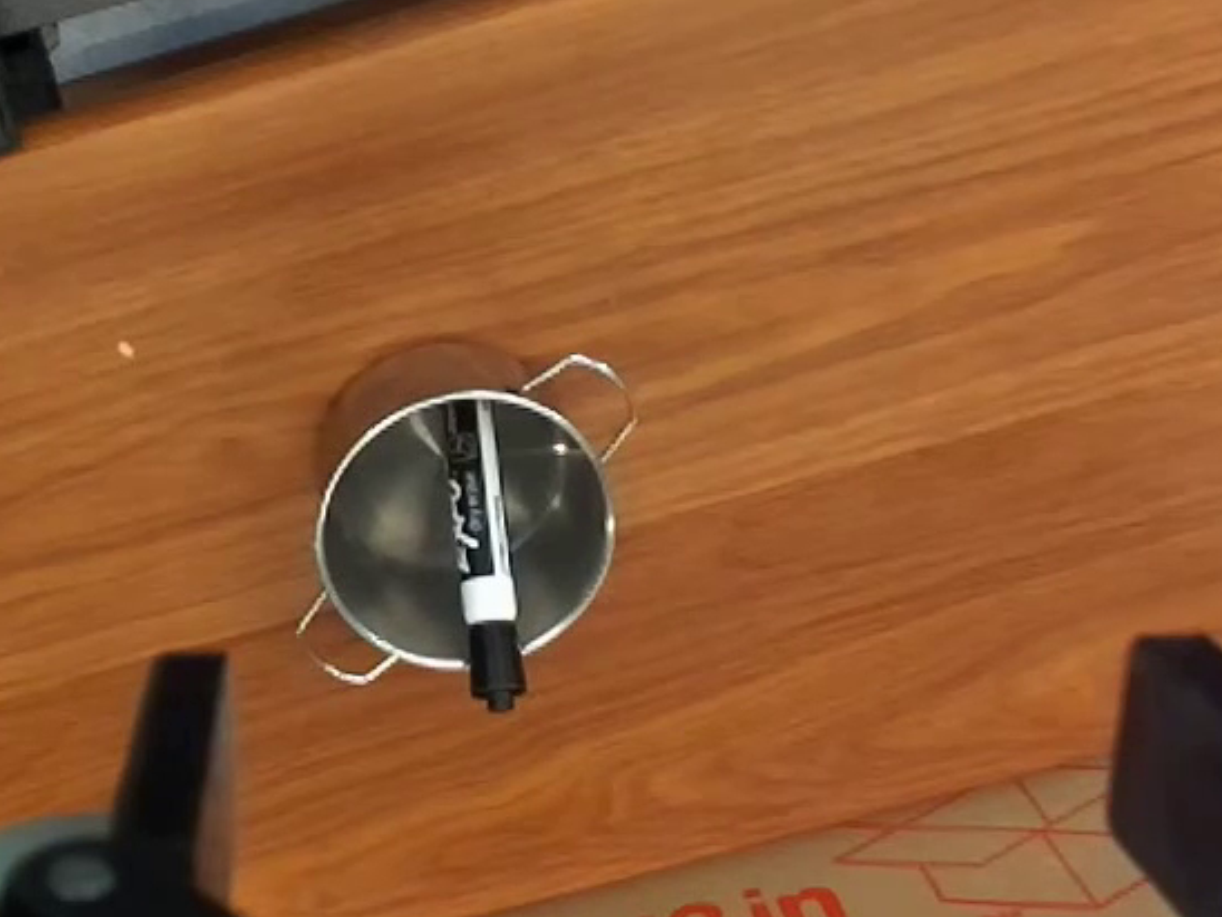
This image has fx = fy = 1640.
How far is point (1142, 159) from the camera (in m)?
0.560
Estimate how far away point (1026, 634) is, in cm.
63.3
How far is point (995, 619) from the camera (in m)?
0.629
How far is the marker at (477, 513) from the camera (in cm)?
55.0
